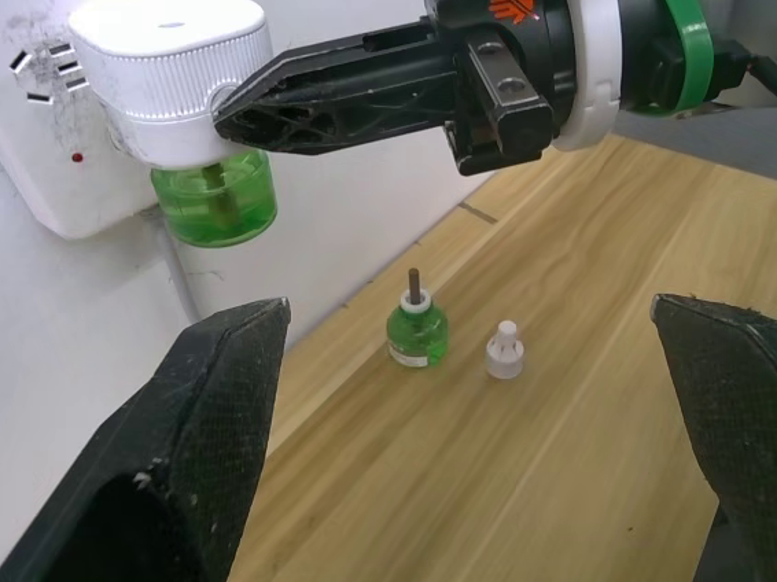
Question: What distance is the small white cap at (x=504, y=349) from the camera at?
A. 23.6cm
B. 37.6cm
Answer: B

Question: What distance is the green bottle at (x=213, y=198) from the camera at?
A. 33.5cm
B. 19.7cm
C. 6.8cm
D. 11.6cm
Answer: B

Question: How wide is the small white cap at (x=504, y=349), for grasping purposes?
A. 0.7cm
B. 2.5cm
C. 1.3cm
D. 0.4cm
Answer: B

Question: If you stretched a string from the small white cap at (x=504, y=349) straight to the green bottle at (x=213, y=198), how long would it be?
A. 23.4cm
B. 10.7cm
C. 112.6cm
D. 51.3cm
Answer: A

